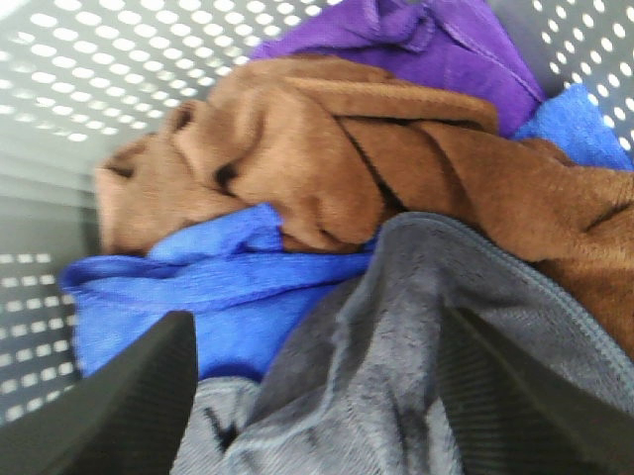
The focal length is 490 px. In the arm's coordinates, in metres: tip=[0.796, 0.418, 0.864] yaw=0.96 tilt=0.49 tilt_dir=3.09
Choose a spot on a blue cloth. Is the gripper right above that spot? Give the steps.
Blue cloth: pixel (199, 287)
Spot straight below the gripper: (332, 329)
Error right in the picture ≈ -0.061 m
Error up in the picture ≈ 0.006 m
Picture right, in the arm's axes = (cos(yaw), sin(yaw)) = (cos(0.96), sin(0.96)) = (0.574, 0.819)
Picture up, in the arm's axes = (-sin(yaw), cos(yaw)) = (-0.819, 0.574)
Move = error right × picture right + error up × picture up = -0.061 × (0.574, 0.819) + 0.006 × (-0.819, 0.574) = (-0.040, -0.047) m
New position = tip + move = (0.796, 0.418) + (-0.040, -0.047) = (0.756, 0.371) m
Distance to move = √((-0.040)² + (-0.047)²) = 0.062 m
Lined up (within 0.02 m)? 0.062 ≥ 0.02, so no
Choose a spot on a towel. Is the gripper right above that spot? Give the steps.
Towel: pixel (426, 287)
Spot straight below the gripper: (332, 329)
Error right in the picture ≈ 0.024 m
Error up in the picture ≈ 0.007 m
Picture right, in the arm's axes = (cos(yaw), sin(yaw)) = (cos(0.96), sin(0.96)) = (0.574, 0.819)
Picture up, in the arm's axes = (-sin(yaw), cos(yaw)) = (-0.819, 0.574)
Move = error right × picture right + error up × picture up = 0.024 × (0.574, 0.819) + 0.007 × (-0.819, 0.574) = (0.008, 0.024) m
New position = tip + move = (0.796, 0.418) + (0.008, 0.024) = (0.804, 0.442) m
Distance to move = √(0.008² + 0.024²) = 0.025 m
Lined up (within 0.02 m)? 0.025 ≥ 0.02, so no
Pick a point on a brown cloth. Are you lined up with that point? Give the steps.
Brown cloth: pixel (327, 159)
Spot straight below the gripper: (332, 329)
Error right in the picture ≈ -0.012 m
Error up in the picture ≈ 0.057 m
Picture right, in the arm's axes = (cos(yaw), sin(yaw)) = (cos(0.96), sin(0.96)) = (0.574, 0.819)
Picture up, in the arm's axes = (-sin(yaw), cos(yaw)) = (-0.819, 0.574)
Move = error right × picture right + error up × picture up = -0.012 × (0.574, 0.819) + 0.057 × (-0.819, 0.574) = (-0.054, 0.023) m
New position = tip + move = (0.796, 0.418) + (-0.054, 0.023) = (0.742, 0.441) m
Distance to move = √((-0.054)² + 0.023²) = 0.059 m
Lined up (within 0.02 m)? 0.059 ≥ 0.02, so no
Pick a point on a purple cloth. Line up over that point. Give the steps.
Purple cloth: pixel (446, 50)
Spot straight below the gripper: (332, 329)
Error right in the picture ≈ 0.031 m
Error up in the picture ≈ 0.114 m
Picture right, in the arm's axes = (cos(yaw), sin(yaw)) = (cos(0.96), sin(0.96)) = (0.574, 0.819)
Picture up, in the arm's axes = (-sin(yaw), cos(yaw)) = (-0.819, 0.574)
Move = error right × picture right + error up × picture up = 0.031 × (0.574, 0.819) + 0.114 × (-0.819, 0.574) = (-0.076, 0.091) m
New position = tip + move = (0.796, 0.418) + (-0.076, 0.091) = (0.720, 0.509) m
Distance to move = √((-0.076)² + 0.091²) = 0.119 m
Already lined up (within 0.02 m)? 0.119 ≥ 0.02, so no
